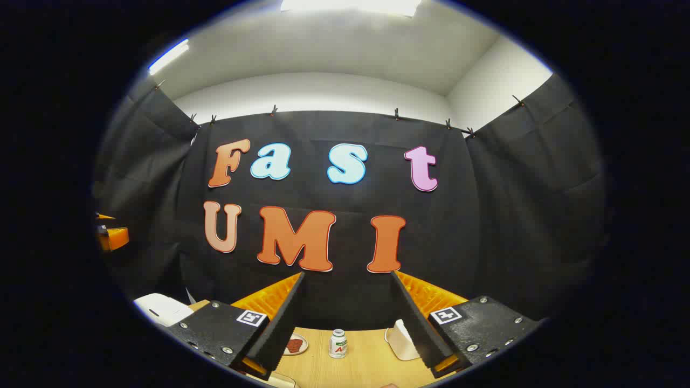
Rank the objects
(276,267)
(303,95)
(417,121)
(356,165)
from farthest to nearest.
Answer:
(303,95), (417,121), (356,165), (276,267)

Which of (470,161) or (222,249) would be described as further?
(470,161)

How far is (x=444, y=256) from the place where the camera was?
26.41 inches

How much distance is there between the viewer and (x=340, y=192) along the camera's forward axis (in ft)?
2.419

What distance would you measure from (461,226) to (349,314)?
28.03 inches

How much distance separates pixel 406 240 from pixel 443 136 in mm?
815

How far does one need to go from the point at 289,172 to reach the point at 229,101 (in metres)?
1.692

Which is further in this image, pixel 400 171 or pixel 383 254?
pixel 400 171

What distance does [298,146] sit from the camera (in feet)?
2.678

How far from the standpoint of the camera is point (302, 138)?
83.4 cm

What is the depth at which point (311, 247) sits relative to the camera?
0.666 metres

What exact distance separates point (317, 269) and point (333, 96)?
187.8 centimetres

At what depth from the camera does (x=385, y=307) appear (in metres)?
0.610

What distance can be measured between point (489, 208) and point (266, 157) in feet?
4.046

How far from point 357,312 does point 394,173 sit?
746 mm

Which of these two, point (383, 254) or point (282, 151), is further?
point (282, 151)

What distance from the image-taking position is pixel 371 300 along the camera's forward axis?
2.021 feet

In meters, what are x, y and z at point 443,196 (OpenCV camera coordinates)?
(0.493, -0.006, 0.776)

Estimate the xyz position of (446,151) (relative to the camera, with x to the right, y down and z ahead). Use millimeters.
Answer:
(614, -327, 895)

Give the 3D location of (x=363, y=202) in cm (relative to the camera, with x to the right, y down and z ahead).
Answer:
(7.4, 2.3, 72.5)

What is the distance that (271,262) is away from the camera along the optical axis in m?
0.650

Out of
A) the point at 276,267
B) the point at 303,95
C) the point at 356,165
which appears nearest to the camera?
the point at 276,267

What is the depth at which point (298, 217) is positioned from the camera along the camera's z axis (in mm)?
701
